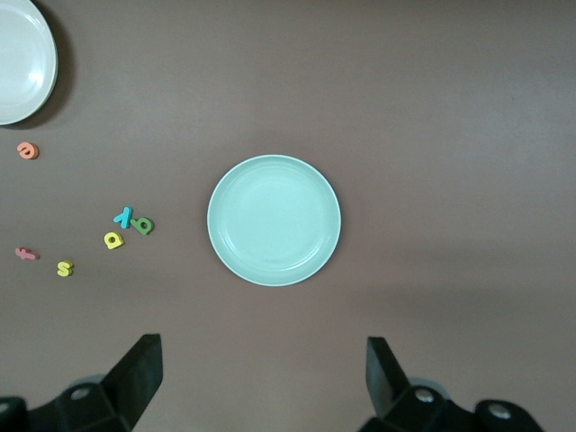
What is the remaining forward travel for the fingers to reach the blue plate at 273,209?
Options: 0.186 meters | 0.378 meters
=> 0.378 meters
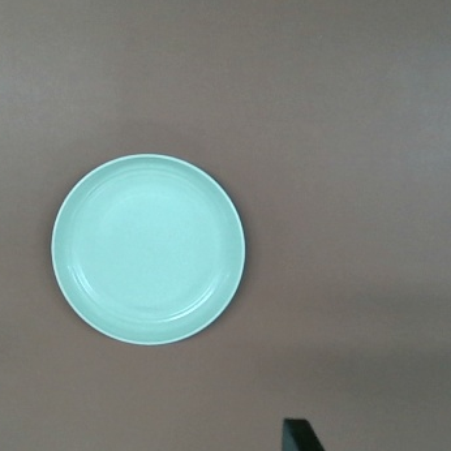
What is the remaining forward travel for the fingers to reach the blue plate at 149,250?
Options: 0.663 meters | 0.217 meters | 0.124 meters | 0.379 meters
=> 0.379 meters
